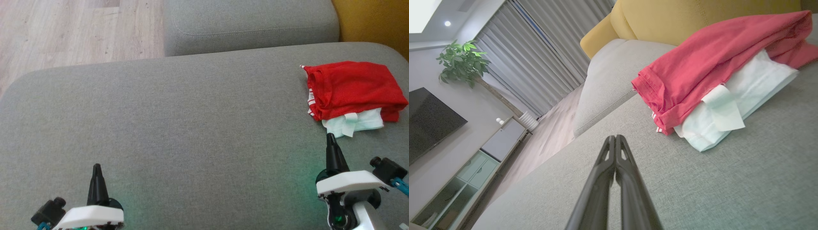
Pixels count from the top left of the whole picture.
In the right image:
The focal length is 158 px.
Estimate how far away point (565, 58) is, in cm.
339.7
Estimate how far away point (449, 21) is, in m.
2.554
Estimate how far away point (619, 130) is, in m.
0.308
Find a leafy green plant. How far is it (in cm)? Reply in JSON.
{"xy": [462, 62], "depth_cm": 245.5}
